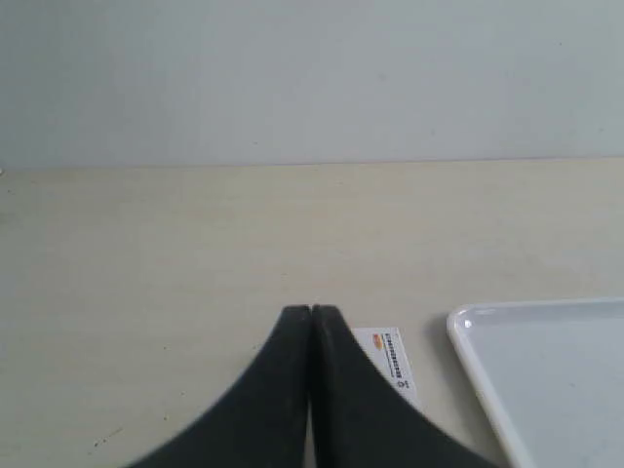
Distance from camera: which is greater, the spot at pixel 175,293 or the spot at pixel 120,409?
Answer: spot at pixel 175,293
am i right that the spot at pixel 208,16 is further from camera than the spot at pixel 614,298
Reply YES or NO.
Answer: YES
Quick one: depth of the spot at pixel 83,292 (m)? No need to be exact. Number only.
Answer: 0.47
